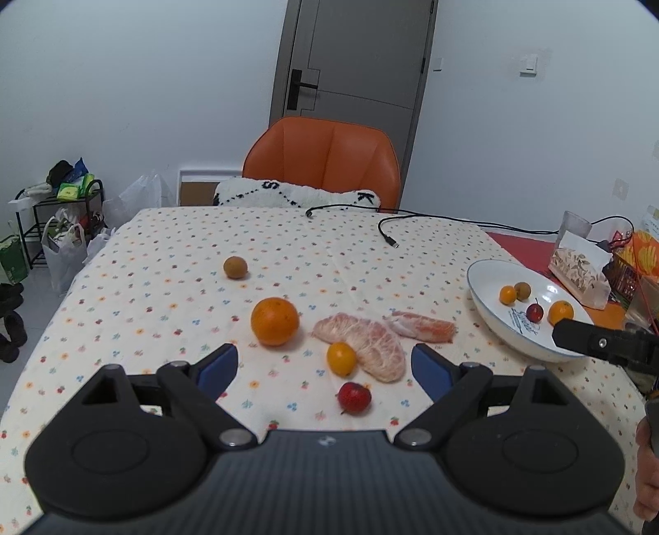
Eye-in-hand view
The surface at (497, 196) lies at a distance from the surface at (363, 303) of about 110.7 cm.
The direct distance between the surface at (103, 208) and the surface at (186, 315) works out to 151.1 cm.
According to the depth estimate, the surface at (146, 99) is 126.0 cm from the camera.
